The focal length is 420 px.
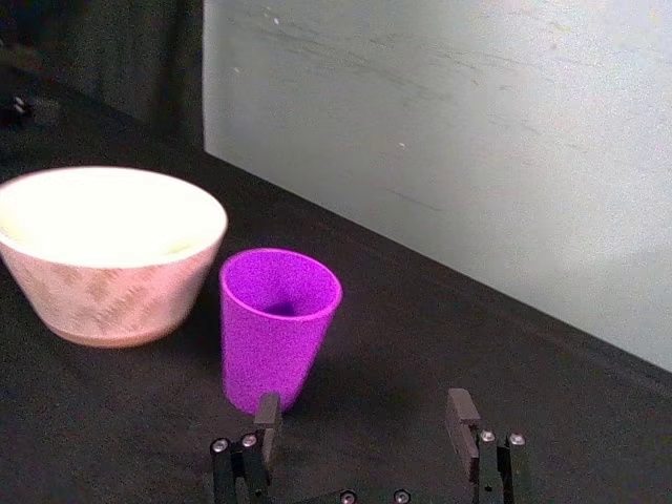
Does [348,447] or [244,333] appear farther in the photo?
[348,447]

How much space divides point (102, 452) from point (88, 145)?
1.503 ft

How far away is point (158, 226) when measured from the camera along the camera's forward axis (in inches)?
12.62

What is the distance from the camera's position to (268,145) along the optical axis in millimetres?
913

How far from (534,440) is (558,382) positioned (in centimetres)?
7.4

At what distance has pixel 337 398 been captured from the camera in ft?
0.903

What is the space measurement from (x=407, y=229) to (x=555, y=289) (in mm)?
281

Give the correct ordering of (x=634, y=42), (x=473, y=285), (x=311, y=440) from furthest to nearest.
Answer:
(x=634, y=42) → (x=473, y=285) → (x=311, y=440)

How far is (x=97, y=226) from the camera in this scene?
307 millimetres

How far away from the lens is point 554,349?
373mm

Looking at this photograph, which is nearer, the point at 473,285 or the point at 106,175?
the point at 106,175

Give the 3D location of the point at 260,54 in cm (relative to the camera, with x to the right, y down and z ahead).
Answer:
(-15.3, -40.9, 84.8)

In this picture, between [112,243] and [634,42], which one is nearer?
[112,243]

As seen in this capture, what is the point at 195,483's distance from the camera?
20.7cm

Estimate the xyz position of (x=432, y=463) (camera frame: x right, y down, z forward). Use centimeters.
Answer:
(5.9, 12.9, 25.0)

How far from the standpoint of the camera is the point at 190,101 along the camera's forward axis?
85.2 cm

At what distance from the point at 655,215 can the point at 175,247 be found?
2.166ft

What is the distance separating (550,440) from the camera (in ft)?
0.939

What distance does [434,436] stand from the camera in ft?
0.875

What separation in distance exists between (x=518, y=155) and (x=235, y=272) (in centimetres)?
58.4

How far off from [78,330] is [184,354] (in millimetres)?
64

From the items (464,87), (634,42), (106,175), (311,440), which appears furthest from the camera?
(464,87)

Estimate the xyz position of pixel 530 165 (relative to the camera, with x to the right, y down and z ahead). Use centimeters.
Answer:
(31.5, -14.1, 66.3)
